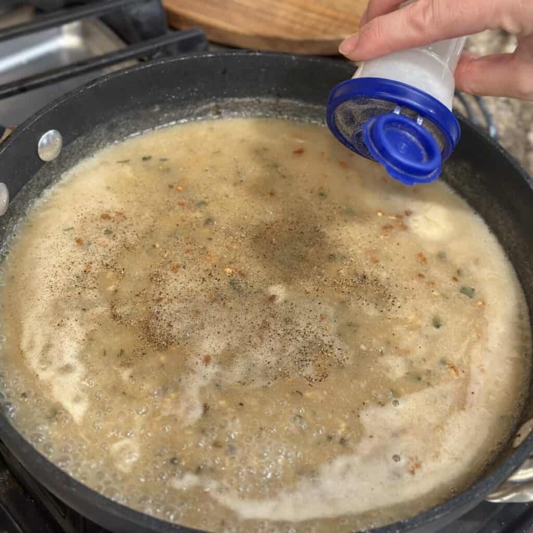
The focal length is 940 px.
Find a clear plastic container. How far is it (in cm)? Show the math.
Location: (420, 68)
Opposite edges: (357, 69), (457, 65)
Apparent span = sqrt((457 - 357)^2 + (69 - 65)^2) = 100 px
Physical span ≈ 3.9 cm
Distance = focal length * physical span / apparent span = 940 * 3.9 / 100 = 36.7 cm
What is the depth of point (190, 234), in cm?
42.1
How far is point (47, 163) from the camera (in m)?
0.432
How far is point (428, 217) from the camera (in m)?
0.443
